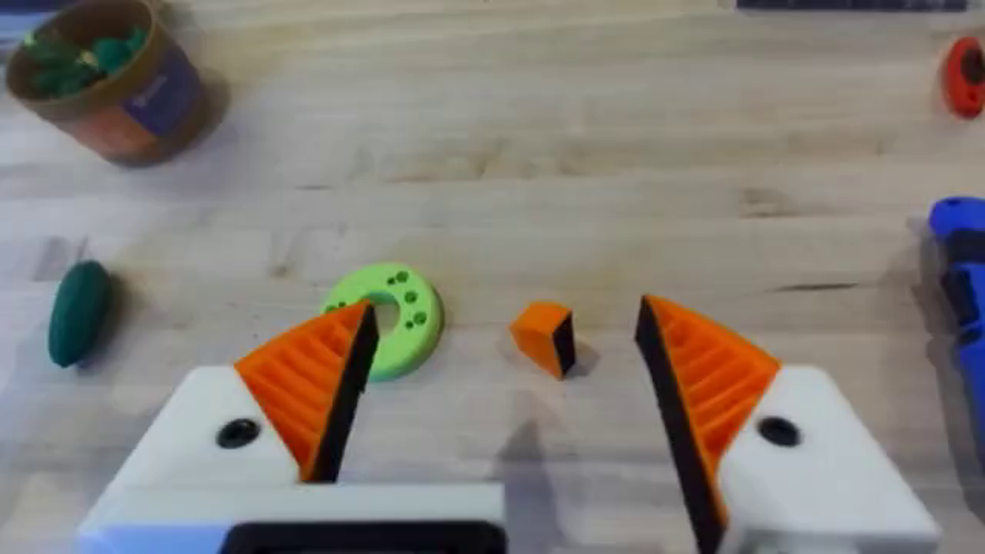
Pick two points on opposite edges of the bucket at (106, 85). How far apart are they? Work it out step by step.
Actual size ≈ 12.4 cm
Opposite edges: (67, 132), (167, 32)
Apparent size = √((167 − 67)² + (132 − 32)²) = 141 px
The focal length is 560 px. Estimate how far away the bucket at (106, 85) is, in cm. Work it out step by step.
Distance = focal length × actual size / apparent size = 560 × 12.4 / 141 = 49.2 cm
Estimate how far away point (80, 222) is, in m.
0.524
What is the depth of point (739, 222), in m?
0.420
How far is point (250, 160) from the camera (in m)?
0.527
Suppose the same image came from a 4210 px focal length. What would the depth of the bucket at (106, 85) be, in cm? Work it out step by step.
Distance = focal length × actual size / apparent size = 4210 × 12.4 / 141 = 370.2 cm
